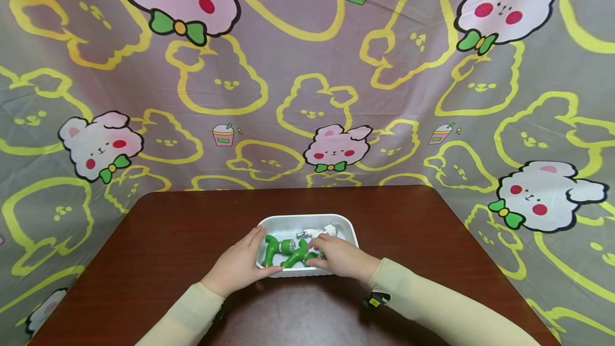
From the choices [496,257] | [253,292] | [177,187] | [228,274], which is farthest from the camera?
[177,187]

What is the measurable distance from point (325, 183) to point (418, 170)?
31.9cm

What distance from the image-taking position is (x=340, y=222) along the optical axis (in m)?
0.618

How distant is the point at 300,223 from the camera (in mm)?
632

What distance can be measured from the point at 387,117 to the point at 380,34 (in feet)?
0.724

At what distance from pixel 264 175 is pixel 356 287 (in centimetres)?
43.1

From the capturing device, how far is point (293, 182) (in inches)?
29.92

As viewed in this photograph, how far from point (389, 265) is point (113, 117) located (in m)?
0.734

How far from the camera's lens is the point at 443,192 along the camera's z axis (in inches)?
29.88

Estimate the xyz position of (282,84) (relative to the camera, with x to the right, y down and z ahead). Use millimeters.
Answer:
(-56, -219, 507)

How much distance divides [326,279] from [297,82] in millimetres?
506

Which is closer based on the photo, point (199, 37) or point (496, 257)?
point (199, 37)

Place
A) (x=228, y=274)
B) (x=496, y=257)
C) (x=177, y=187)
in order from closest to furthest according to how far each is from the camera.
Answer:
(x=228, y=274)
(x=496, y=257)
(x=177, y=187)

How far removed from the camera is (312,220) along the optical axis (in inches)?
25.10

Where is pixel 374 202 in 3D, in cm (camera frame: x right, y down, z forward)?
(22.2, 10.9, 75.2)

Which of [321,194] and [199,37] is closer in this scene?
[199,37]

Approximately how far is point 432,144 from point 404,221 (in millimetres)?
279

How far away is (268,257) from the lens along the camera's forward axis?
0.547 m

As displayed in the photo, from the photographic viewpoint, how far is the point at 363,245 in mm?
609

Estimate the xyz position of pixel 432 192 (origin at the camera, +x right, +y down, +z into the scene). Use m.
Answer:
(0.443, 0.077, 0.806)

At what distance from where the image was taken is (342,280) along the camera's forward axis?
52.9 cm

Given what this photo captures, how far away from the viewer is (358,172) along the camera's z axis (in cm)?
74.1
